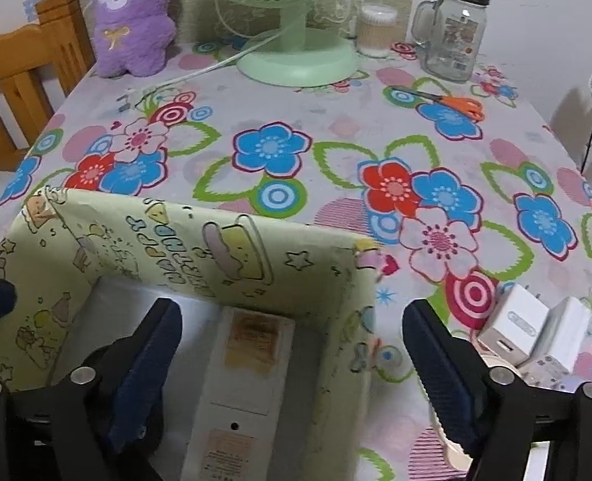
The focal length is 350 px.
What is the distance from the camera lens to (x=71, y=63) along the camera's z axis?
0.45 metres

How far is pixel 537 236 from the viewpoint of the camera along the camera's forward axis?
27.5 centimetres

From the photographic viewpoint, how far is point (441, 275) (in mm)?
254

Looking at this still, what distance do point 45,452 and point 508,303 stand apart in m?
0.26

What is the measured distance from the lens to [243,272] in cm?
18.3

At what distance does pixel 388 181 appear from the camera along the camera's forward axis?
1.022 feet

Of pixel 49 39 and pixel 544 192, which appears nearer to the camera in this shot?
pixel 544 192

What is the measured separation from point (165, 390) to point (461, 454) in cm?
18.8

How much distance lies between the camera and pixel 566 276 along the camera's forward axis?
9.79 inches

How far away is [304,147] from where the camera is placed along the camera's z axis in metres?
0.34

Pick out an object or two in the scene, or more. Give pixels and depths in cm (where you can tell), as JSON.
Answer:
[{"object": "purple plush toy", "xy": [130, 6], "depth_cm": 35.5}, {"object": "flowered tablecloth", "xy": [294, 142], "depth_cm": 34.1}, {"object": "glass jar", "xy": [455, 34]}]

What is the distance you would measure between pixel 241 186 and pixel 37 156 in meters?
0.28

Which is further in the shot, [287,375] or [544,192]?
[544,192]

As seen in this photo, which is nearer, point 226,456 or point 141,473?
point 141,473

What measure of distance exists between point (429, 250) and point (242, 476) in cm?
21.1

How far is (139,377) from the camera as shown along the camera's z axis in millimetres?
82

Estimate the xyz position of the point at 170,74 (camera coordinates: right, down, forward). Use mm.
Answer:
(-178, -233, 432)

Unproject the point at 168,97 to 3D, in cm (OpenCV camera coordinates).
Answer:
(-16.3, -18.0, 39.7)
